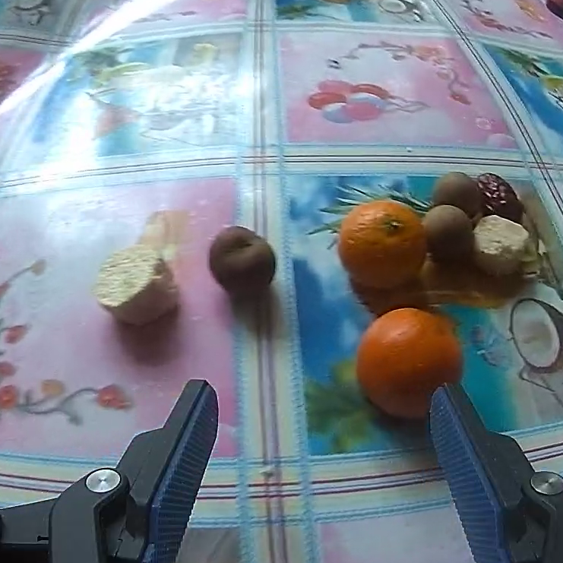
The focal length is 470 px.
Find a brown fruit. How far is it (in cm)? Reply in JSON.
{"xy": [241, 256], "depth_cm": 15.9}
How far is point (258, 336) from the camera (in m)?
0.166
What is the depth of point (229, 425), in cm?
14.7
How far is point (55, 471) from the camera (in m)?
0.131
